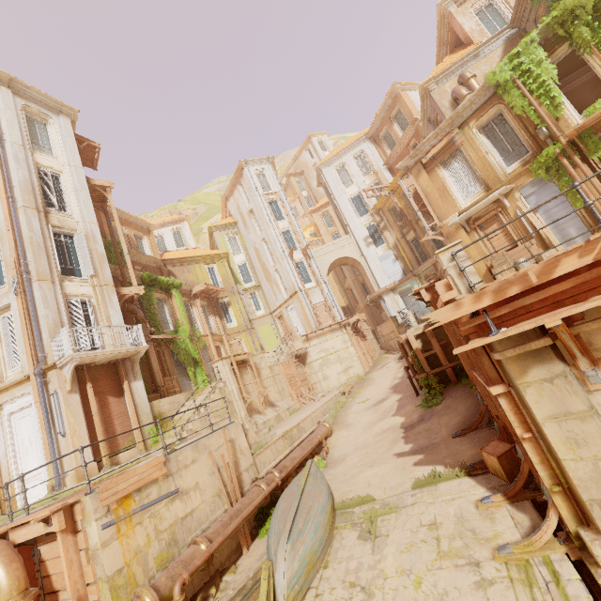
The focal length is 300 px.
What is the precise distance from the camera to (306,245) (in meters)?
30.2

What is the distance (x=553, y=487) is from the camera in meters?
4.98

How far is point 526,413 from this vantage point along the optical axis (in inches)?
201

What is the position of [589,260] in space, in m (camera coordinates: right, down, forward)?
(3.80, -0.53, 3.95)

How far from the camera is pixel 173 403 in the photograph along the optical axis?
1563 centimetres

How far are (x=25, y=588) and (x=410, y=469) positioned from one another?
9264 millimetres

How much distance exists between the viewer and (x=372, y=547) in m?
7.05

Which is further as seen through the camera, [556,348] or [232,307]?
[232,307]

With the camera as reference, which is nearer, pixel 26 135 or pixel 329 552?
pixel 329 552

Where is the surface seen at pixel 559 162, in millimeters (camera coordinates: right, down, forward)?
(11078, -5891, 12867)

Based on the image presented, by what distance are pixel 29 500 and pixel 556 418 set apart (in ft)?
54.6

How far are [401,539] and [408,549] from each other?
0.34 m

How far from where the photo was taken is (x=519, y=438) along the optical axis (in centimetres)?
530

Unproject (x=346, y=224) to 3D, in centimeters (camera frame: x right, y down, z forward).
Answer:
(495, -822, 3269)

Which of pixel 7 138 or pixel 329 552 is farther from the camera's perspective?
pixel 7 138

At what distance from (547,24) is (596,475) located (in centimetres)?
1684

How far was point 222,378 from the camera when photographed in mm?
16391

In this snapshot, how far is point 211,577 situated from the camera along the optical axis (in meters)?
7.54

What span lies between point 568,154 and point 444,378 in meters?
10.7

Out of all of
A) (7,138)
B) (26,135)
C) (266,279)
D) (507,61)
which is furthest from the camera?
(266,279)

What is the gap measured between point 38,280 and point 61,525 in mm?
10954

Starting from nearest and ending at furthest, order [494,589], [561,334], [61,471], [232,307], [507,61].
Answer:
[561,334] < [494,589] < [61,471] < [507,61] < [232,307]

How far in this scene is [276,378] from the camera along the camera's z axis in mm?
21109
